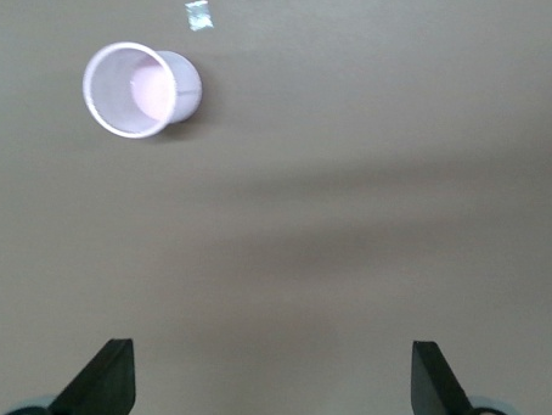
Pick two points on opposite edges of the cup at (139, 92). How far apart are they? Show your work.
Real size ≈ 11.9 cm
Endpoints: (84, 79), (198, 106)
Size in pixels = √((198 - 84)² + (106 - 79)²) = 117 px
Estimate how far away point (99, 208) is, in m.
0.584
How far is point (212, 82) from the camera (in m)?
0.541
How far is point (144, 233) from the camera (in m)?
0.587
